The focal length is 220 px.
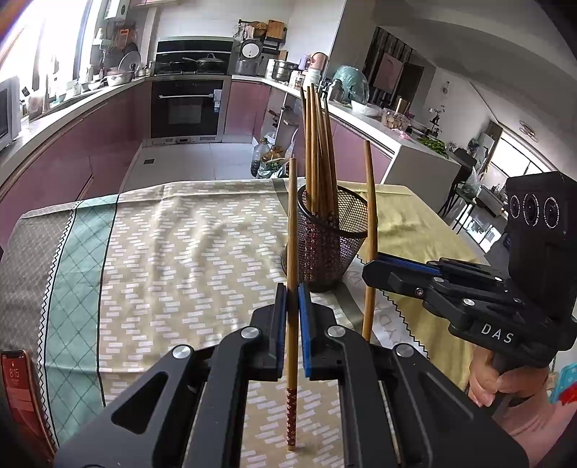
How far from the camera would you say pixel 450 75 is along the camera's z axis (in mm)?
2895

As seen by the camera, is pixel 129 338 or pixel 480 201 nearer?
pixel 129 338

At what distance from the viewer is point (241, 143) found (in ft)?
7.73

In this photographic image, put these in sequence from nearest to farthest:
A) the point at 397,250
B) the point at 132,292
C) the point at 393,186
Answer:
the point at 132,292
the point at 397,250
the point at 393,186

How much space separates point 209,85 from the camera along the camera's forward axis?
1767 mm

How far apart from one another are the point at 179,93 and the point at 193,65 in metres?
0.36

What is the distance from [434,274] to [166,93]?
245.4cm

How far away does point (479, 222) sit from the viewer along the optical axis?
3105 millimetres

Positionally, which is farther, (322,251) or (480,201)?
(480,201)

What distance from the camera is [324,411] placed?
0.15 m

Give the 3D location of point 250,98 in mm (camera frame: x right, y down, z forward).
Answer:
(-433, -1423, 2025)

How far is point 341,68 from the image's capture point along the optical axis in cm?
138.1

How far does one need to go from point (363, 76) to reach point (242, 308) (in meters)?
1.89

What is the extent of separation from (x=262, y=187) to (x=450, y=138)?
230.21 inches

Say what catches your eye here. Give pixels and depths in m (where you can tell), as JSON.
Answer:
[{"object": "black mesh cup", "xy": [325, 245]}, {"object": "wooden chopstick", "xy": [293, 216]}, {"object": "patterned tablecloth", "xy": [173, 252], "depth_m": 0.245}, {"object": "red phone", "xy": [18, 389]}]

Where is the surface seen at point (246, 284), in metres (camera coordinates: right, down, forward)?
(-0.050, 0.059, 0.241)

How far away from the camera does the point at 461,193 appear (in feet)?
6.07

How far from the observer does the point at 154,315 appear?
18.0cm
